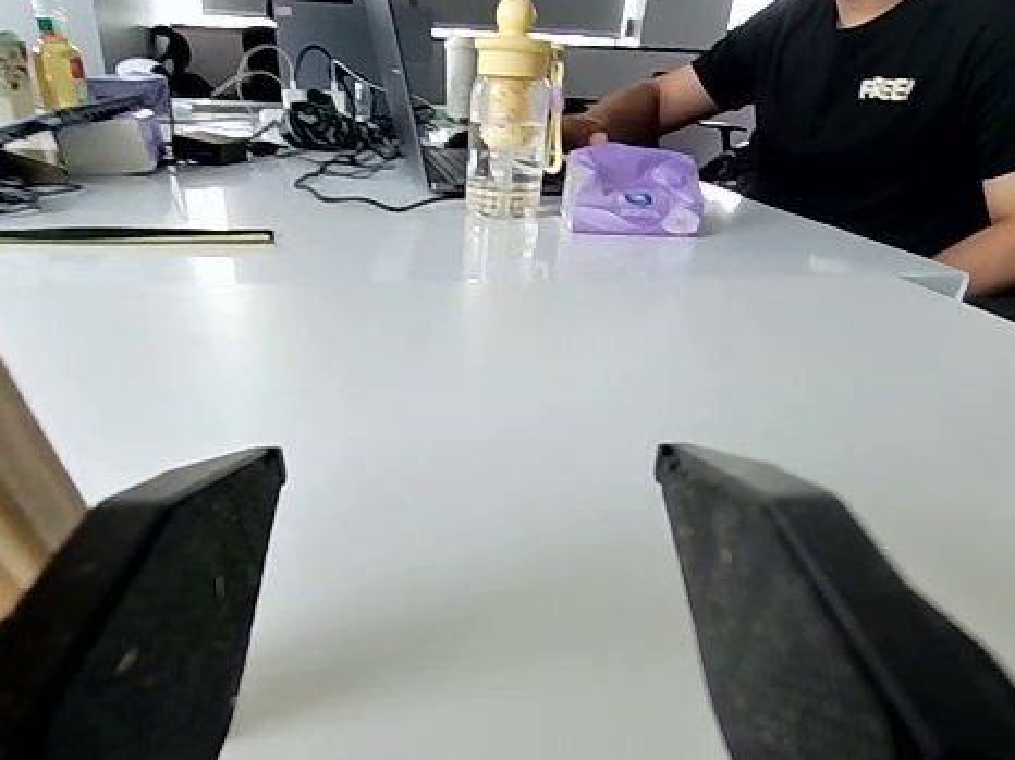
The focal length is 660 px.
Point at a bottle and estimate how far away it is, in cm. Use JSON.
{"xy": [517, 94], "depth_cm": 61.0}
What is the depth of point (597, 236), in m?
0.603
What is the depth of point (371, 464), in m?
0.248
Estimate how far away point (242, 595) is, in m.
0.088
